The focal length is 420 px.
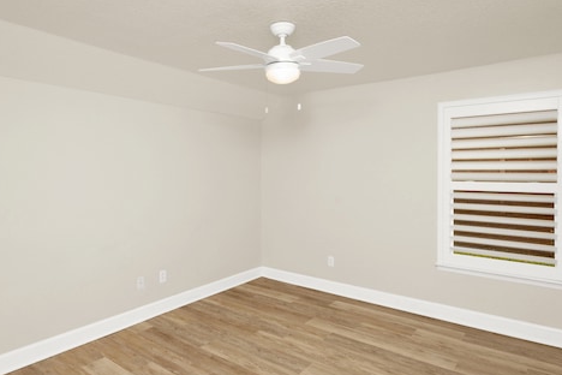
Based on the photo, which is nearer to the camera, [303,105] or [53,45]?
[53,45]

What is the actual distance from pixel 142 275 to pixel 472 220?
3.29 meters

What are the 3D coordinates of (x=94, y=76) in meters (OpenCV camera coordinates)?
(-1.61, -0.95, 3.49)

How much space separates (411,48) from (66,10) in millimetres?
2578

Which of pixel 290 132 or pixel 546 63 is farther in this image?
pixel 290 132

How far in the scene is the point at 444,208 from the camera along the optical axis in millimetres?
4307

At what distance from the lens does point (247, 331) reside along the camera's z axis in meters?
3.98

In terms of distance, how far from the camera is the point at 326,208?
202 inches

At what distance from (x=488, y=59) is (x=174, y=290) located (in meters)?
3.82

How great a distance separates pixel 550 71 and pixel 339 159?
218 cm

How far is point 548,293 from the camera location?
3.83 meters

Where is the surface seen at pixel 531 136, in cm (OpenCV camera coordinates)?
(223, -46, 386)

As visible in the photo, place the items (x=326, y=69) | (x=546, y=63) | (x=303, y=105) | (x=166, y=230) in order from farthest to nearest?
(x=303, y=105) > (x=166, y=230) > (x=546, y=63) > (x=326, y=69)

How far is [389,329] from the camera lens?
13.4ft

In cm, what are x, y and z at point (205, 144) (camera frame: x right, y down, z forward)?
(-89, -50, 488)

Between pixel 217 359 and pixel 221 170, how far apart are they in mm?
2337

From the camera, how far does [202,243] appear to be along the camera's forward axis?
4899 mm

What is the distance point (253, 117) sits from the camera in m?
5.45

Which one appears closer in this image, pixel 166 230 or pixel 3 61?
pixel 3 61

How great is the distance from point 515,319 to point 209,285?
10.2ft

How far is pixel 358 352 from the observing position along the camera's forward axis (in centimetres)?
361

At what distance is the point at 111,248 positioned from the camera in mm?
3919

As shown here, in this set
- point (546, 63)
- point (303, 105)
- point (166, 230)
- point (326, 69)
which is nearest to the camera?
point (326, 69)
